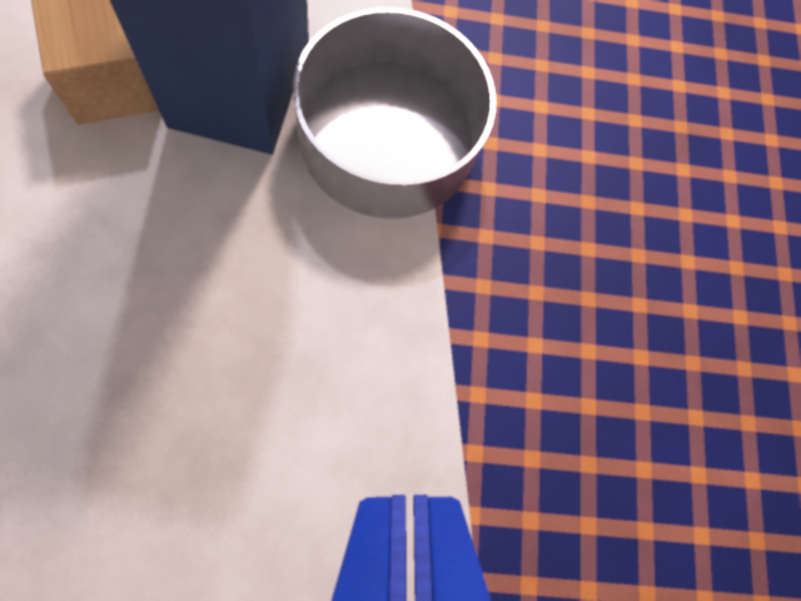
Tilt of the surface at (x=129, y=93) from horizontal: 90 deg
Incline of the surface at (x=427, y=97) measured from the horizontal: 0 deg
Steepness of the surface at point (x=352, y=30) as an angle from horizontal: 89 deg
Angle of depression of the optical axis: 72 deg
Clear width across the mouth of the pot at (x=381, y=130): 10.0 centimeters
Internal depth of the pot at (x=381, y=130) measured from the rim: 4.1 centimeters
